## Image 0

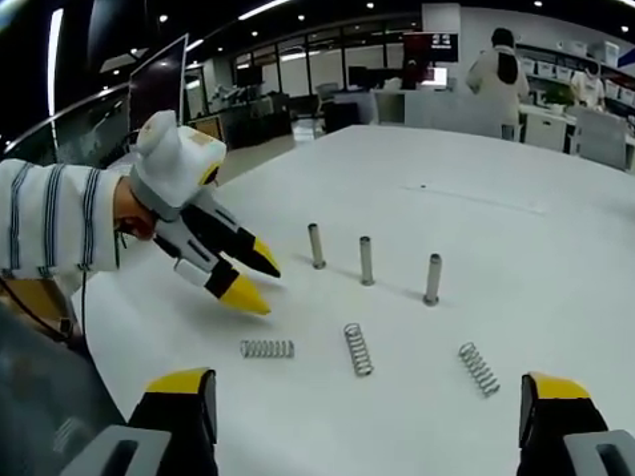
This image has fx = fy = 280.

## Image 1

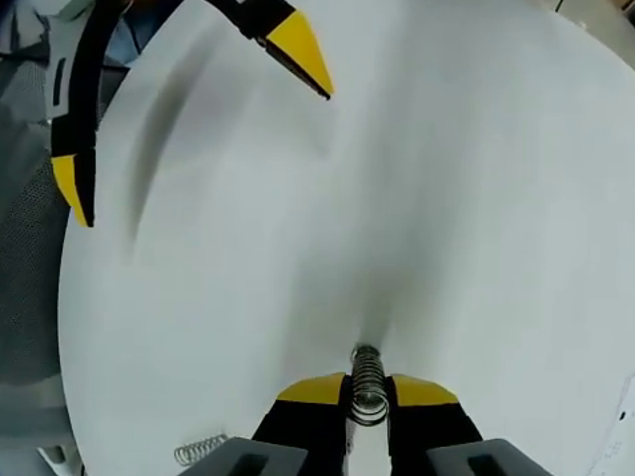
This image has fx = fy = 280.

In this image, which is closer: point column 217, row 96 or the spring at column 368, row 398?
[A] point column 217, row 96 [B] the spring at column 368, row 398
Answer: [B]
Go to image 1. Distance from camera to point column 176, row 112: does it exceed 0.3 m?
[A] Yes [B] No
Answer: [B]
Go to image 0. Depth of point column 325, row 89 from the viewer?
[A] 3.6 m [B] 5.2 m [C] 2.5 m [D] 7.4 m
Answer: [B]
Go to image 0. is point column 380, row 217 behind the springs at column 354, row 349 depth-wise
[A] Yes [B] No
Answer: [A]
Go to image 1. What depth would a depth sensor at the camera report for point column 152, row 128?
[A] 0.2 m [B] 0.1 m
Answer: [A]
